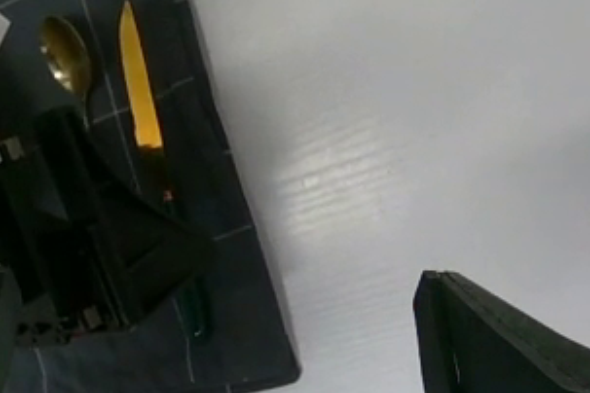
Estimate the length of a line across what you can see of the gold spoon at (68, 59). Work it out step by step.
Real size: about 5.3 cm
Endpoints: (52, 18), (86, 105)
Size in pixels = sqrt((86 - 52)^2 + (105 - 18)^2) = 93 px
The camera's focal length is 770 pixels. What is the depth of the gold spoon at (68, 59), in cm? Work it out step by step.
Distance = focal length * real size / size in pixels = 770 * 5.3 / 93 = 43.9 cm
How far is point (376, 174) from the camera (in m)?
0.394
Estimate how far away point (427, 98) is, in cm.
38.2
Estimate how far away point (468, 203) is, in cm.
37.8
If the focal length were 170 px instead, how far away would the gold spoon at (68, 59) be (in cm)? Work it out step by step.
Distance = focal length * real size / size in pixels = 170 * 5.3 / 93 = 9.7 cm
